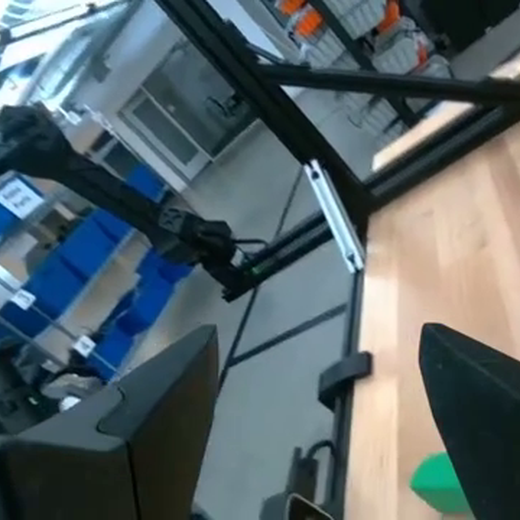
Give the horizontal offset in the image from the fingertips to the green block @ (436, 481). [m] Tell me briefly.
I'd say 0.079 m right.
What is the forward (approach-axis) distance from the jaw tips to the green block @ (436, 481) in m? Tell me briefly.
0.099 m more.
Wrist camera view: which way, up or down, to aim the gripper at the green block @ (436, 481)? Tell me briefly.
Go down to aim at the green block @ (436, 481).
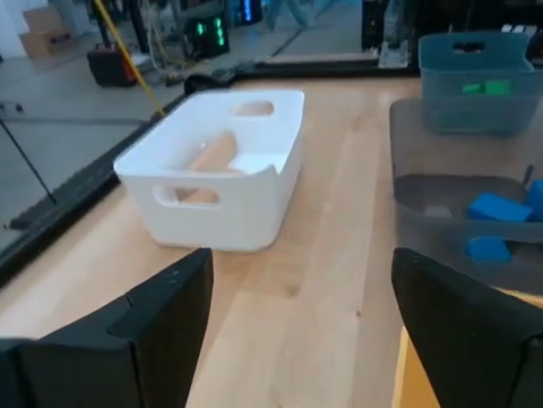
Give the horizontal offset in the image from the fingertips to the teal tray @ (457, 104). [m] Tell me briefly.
I'd say 0.169 m right.
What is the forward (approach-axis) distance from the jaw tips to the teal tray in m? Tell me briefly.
0.261 m more.
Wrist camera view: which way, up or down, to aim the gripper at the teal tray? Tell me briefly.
Go up to aim at the teal tray.
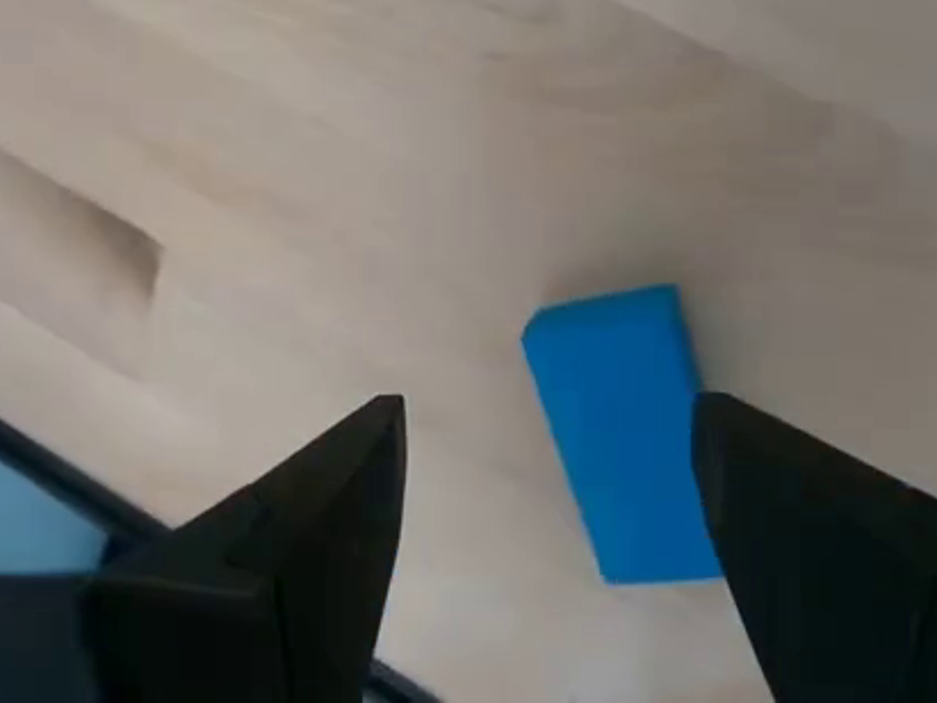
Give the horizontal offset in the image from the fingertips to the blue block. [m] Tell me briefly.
I'd say 0.018 m right.
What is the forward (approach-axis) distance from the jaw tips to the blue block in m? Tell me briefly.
0.027 m more.
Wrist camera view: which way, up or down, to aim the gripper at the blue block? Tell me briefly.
Go down to aim at the blue block.
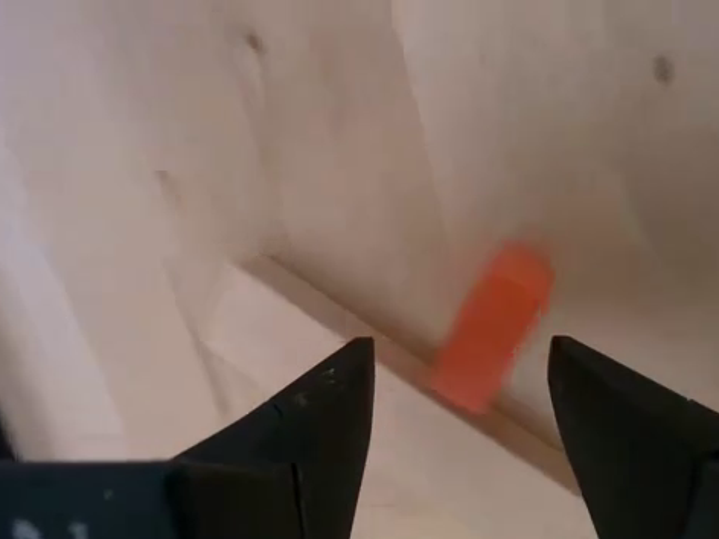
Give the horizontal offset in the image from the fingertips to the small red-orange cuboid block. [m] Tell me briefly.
I'd say 0.008 m right.
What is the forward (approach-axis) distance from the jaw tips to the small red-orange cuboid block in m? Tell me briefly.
0.018 m more.
